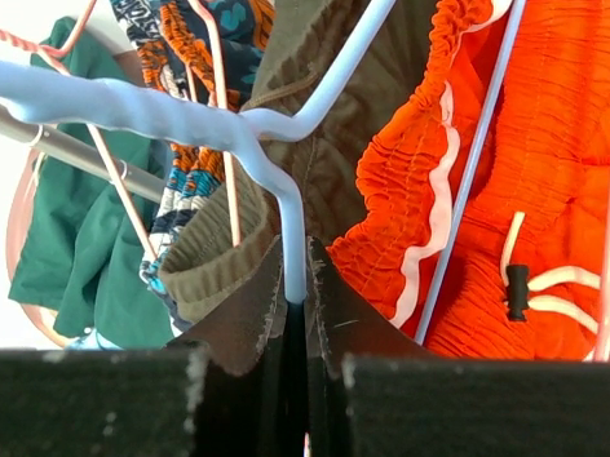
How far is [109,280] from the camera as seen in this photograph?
580mm

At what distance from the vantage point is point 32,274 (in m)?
0.654

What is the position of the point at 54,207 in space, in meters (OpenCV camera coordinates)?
(-0.333, -0.028, 0.646)

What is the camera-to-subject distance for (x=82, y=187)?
0.664 metres

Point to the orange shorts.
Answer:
(551, 111)

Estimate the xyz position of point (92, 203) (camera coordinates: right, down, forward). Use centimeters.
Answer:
(-29.3, -3.4, 67.2)

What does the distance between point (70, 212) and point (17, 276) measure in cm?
11.4

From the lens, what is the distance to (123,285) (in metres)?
0.572

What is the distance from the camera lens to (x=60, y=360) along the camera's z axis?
0.123 ft

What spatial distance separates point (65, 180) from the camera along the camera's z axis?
655mm

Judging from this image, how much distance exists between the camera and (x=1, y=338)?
2.679 ft

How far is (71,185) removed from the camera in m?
0.659
